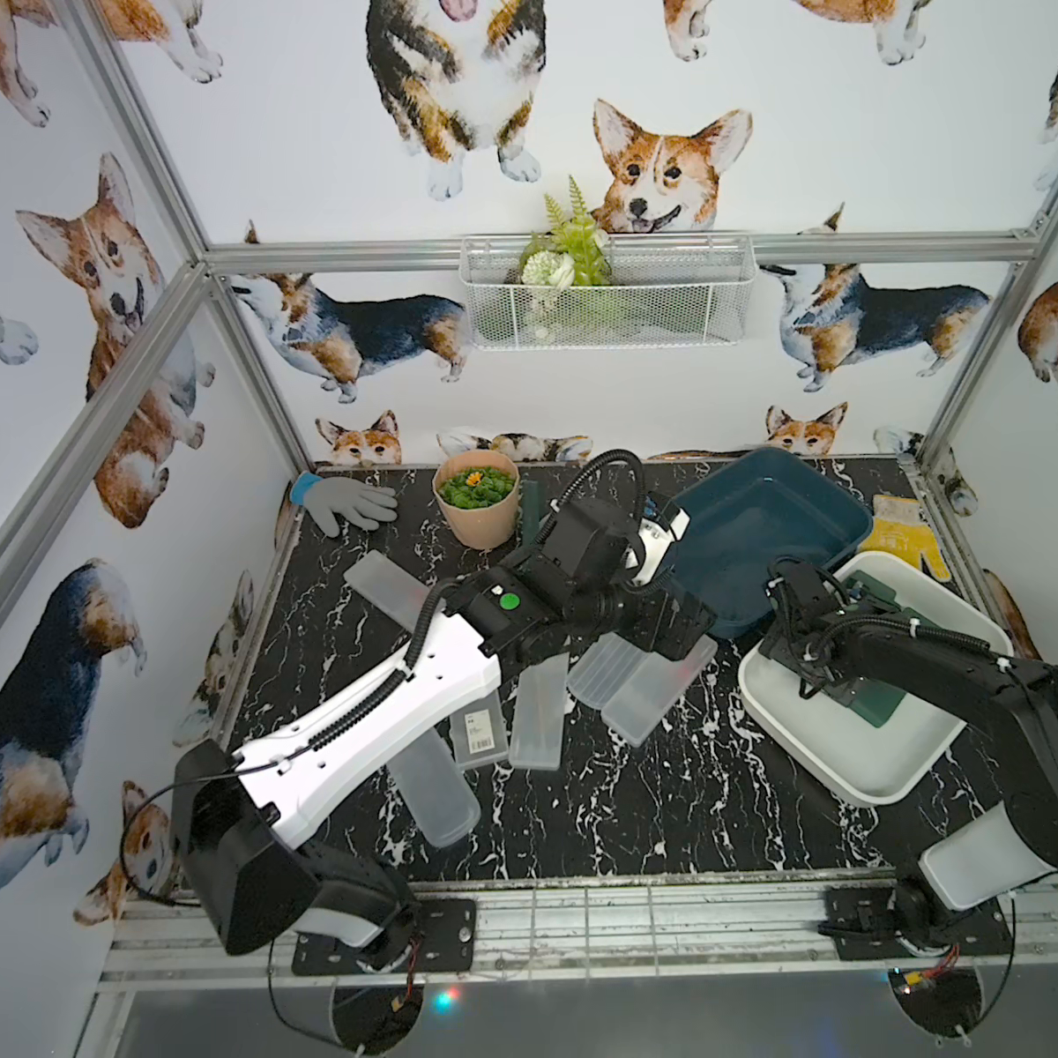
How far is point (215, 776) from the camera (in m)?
0.42
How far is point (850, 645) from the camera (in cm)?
65.4
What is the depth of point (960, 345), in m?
1.09
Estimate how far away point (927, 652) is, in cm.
58.0
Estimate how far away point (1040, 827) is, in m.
0.47
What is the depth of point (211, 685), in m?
0.97
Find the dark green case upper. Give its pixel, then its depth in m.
(534, 480), 1.221 m
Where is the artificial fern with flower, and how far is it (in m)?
(562, 271), 0.832 m
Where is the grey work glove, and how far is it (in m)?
(331, 499), 1.186 m
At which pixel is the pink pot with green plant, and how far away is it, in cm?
(478, 491), 103.3 cm
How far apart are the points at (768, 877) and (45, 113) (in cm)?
117.5
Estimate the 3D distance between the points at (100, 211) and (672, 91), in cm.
68.6
